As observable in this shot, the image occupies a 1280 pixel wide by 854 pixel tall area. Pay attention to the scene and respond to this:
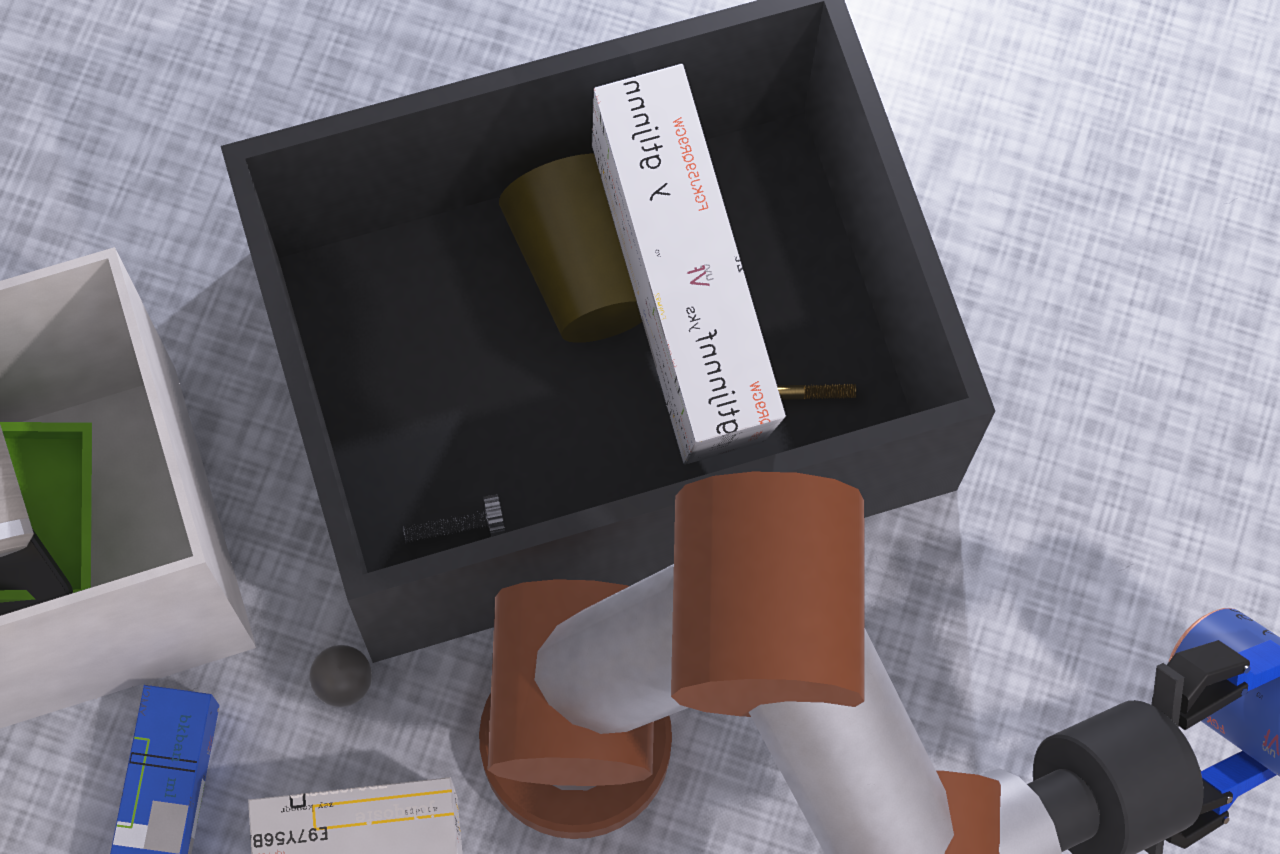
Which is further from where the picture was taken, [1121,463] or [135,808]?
[1121,463]

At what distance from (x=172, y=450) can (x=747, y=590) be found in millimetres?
414

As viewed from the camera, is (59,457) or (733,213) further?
(733,213)

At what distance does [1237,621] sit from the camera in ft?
4.771

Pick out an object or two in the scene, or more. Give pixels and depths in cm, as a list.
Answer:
- cup [572, 248]: 162.2 cm
- box [684, 265]: 146.5 cm

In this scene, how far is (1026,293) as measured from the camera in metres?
1.705

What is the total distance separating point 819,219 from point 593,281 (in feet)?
0.616

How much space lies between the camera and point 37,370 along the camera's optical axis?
1.590 metres

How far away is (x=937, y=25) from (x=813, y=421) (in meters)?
0.308

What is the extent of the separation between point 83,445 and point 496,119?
33.0 cm

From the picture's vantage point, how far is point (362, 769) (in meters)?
1.600

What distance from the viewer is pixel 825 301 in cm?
169.7

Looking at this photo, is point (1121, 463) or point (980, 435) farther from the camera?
point (1121, 463)

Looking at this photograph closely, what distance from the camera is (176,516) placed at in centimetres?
164.5

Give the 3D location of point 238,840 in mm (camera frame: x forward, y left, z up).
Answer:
(1585, 253, -261)

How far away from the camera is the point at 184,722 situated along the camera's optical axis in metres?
1.570

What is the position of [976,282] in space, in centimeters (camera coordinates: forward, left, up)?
(170.6, -22.9, 9.8)

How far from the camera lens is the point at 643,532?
4.977ft
